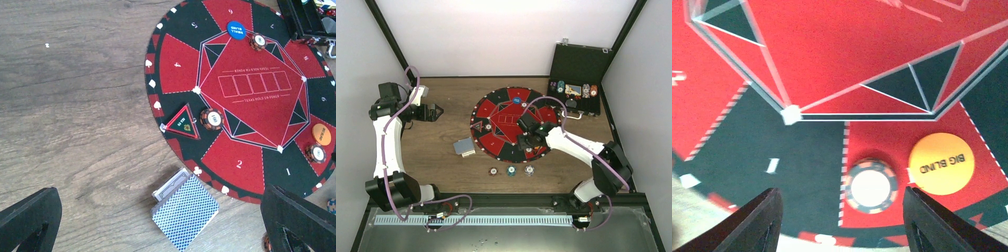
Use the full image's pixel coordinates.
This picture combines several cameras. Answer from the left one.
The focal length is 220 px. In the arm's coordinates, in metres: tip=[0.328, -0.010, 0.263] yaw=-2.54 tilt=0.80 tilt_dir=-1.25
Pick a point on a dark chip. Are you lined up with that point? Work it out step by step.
Dark chip: pixel (211, 119)
Where the gripper would land if lowered straight down: (116, 196)
Gap right in the picture ≈ 0.162 m
Gap up in the picture ≈ 0.129 m
Picture right, in the arm's axes = (cos(yaw), sin(yaw)) = (cos(-2.54), sin(-2.54)) = (-0.824, -0.566)
Picture up, in the arm's axes = (-sin(yaw), cos(yaw)) = (0.566, -0.824)
Move = gap right · picture right + gap up · picture up = 0.162 · (-0.824, -0.566) + 0.129 · (0.566, -0.824) = (-0.060, -0.198) m
Target = tip + move = (0.328, -0.010) + (-0.060, -0.198) = (0.268, -0.208) m
Distance to move = √((-0.060)² + (-0.198)²) = 0.207 m
Lined up (within 0.02 m)? 0.207 ≥ 0.02, so no
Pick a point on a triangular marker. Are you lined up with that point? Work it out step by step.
Triangular marker: pixel (182, 122)
Where the gripper would land if lowered straight down: (116, 196)
Gap right in the picture ≈ 0.109 m
Gap up in the picture ≈ 0.122 m
Picture right, in the arm's axes = (cos(yaw), sin(yaw)) = (cos(-2.54), sin(-2.54)) = (-0.824, -0.566)
Picture up, in the arm's axes = (-sin(yaw), cos(yaw)) = (0.566, -0.824)
Move = gap right · picture right + gap up · picture up = 0.109 · (-0.824, -0.566) + 0.122 · (0.566, -0.824) = (-0.021, -0.162) m
Target = tip + move = (0.328, -0.010) + (-0.021, -0.162) = (0.307, -0.172) m
Distance to move = √((-0.021)² + (-0.162)²) = 0.163 m
Lined up (within 0.02 m)? 0.163 ≥ 0.02, so no
